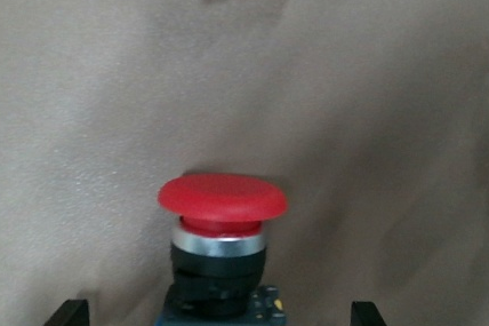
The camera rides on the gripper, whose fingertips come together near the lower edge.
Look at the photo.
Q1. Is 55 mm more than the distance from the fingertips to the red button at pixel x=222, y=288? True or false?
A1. true

